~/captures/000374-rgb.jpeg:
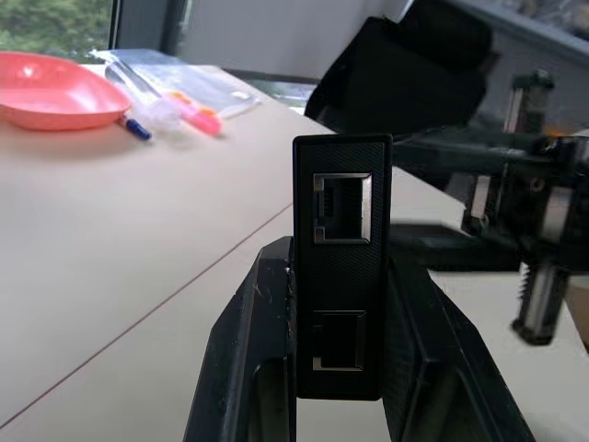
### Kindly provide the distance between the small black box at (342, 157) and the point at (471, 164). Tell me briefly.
They're about 57 millimetres apart.

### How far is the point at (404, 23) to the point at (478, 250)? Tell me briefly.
I'd say 1115 millimetres.

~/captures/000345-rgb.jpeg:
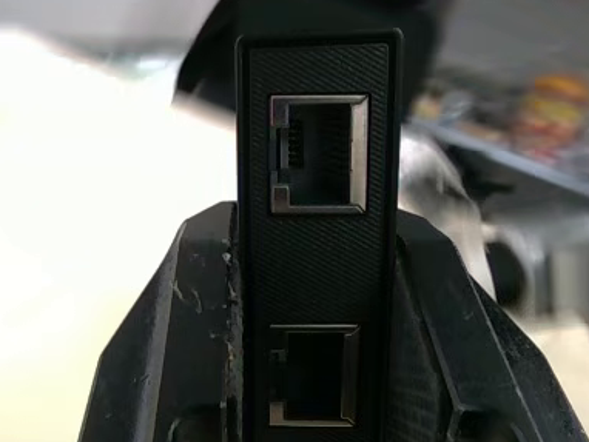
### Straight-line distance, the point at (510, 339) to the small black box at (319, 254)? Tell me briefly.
24 millimetres

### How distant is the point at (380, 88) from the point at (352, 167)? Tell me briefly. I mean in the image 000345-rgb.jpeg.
About 11 millimetres, straight-line.

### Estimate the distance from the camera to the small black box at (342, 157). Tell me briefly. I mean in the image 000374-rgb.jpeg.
I'd say 79 millimetres.

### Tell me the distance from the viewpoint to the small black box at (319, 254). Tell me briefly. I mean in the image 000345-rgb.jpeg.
Roughly 78 millimetres from the viewpoint.

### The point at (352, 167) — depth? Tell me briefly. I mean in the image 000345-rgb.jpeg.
Looks like 78 millimetres.

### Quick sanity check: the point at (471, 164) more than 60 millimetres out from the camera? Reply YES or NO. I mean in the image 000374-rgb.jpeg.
YES.

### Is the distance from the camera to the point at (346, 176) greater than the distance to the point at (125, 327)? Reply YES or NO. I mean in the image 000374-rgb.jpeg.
NO.

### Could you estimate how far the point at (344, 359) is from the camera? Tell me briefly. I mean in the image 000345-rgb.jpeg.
Estimated at 79 millimetres.

